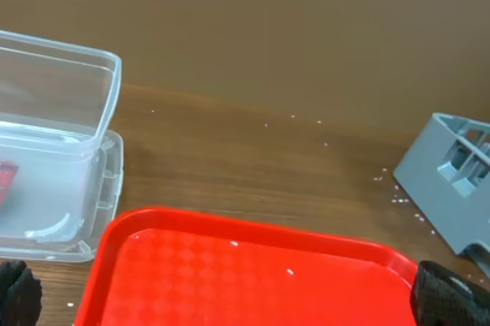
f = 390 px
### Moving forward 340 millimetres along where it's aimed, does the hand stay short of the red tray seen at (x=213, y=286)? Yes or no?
no

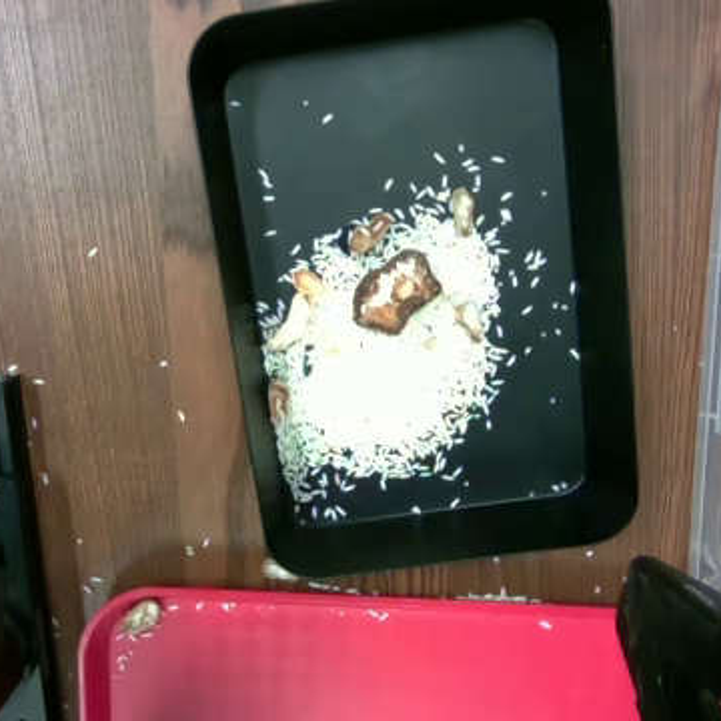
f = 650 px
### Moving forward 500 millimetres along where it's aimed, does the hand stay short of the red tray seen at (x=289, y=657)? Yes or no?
no

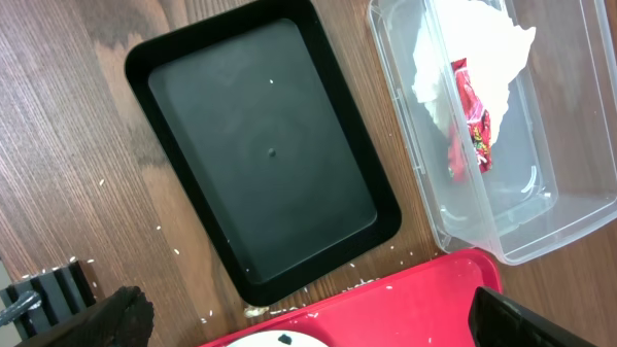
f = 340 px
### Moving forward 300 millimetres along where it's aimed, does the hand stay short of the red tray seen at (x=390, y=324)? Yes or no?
no

